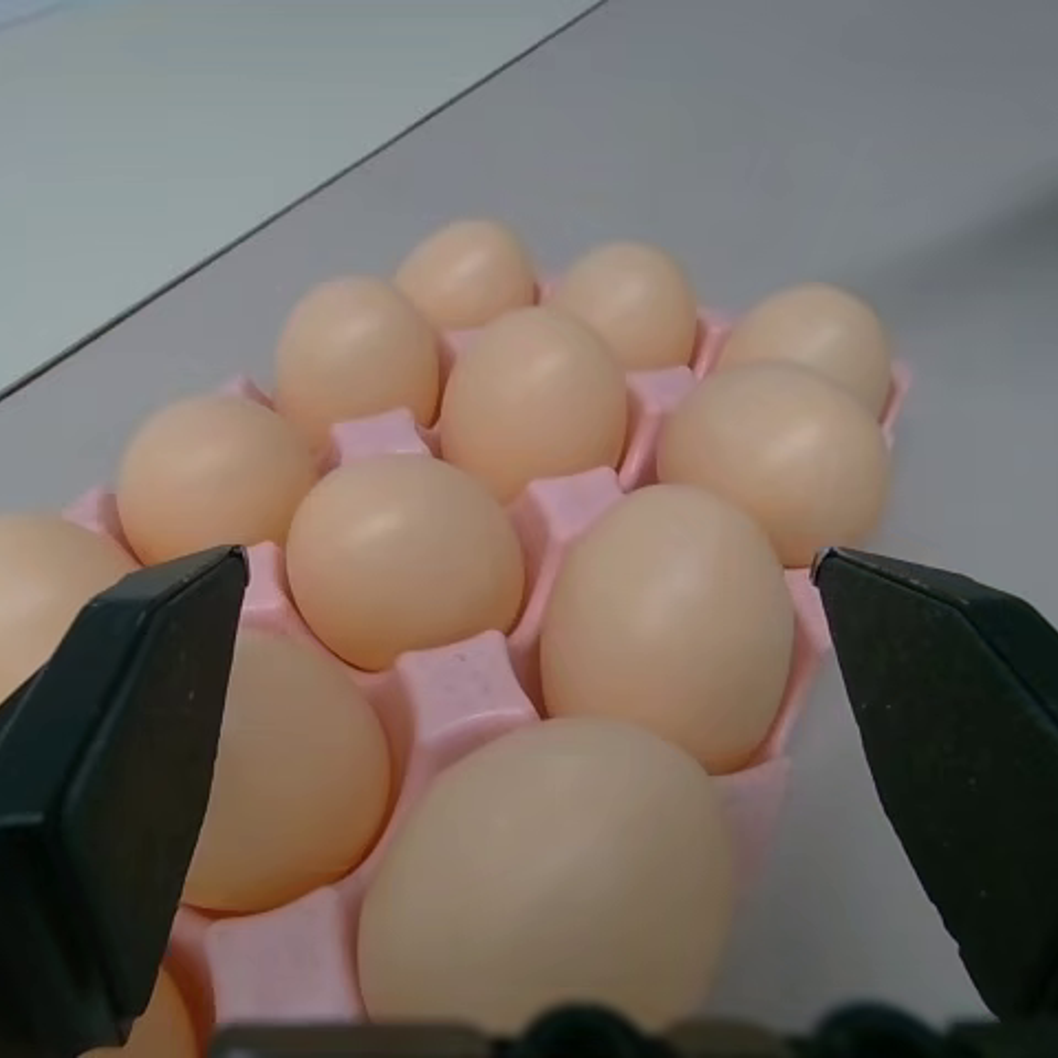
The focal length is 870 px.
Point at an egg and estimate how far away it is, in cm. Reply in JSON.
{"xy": [560, 871], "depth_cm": 9.5}
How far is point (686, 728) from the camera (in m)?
0.121
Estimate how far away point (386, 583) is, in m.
0.135
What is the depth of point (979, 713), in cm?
7.3
